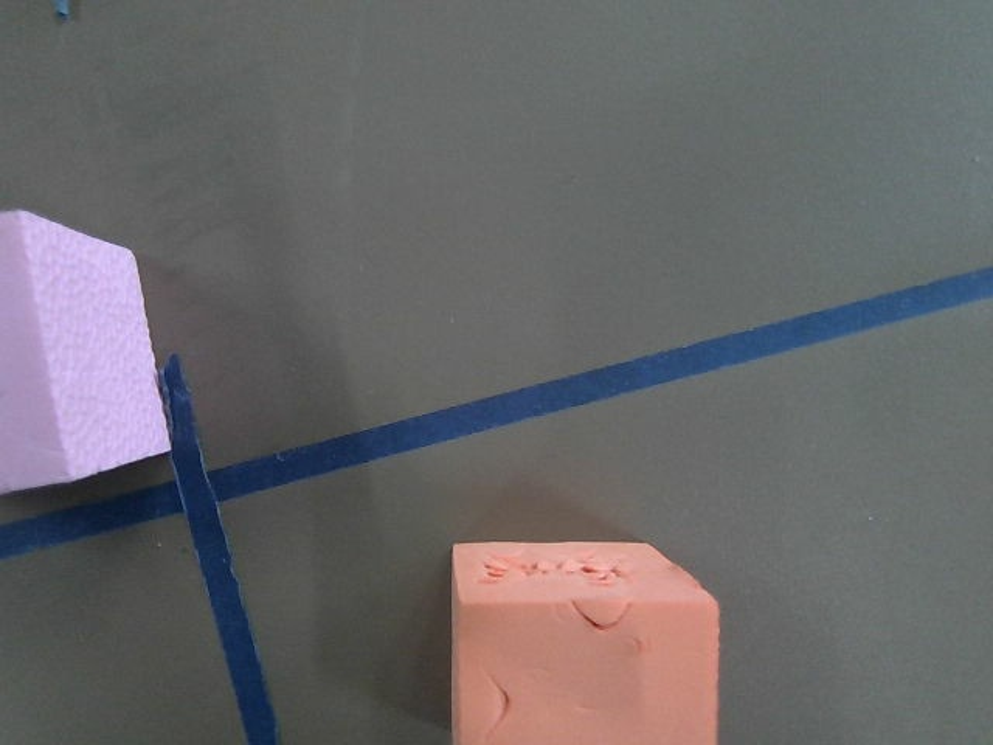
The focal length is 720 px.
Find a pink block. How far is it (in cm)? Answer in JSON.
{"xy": [70, 374], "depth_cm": 16.2}
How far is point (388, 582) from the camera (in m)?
0.223
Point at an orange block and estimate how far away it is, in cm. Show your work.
Position in the image: (585, 643)
Edge pixels: (452, 643), (719, 643)
Apparent size = 719 - 452 = 267 px
True size: about 6.3 cm
Depth = focal length * true size / apparent size = 720 * 6.3 / 267 = 17.0 cm
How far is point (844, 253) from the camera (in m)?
0.236
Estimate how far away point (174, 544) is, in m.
0.217
